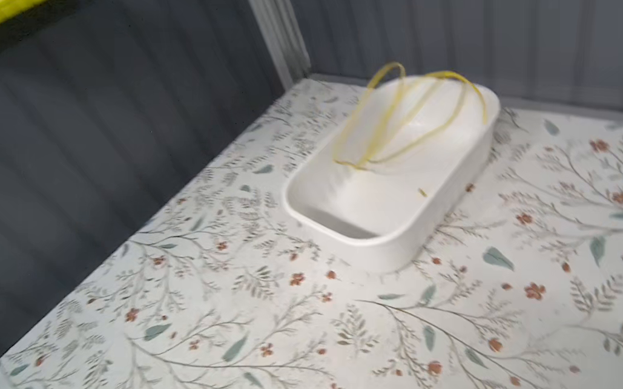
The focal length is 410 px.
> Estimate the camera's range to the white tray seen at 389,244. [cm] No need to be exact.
36 cm
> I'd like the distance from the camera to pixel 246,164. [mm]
633 mm
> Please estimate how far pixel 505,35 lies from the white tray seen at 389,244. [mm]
334 mm
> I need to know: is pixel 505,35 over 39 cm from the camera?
yes
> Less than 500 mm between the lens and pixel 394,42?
no
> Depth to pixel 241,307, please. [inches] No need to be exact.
17 in
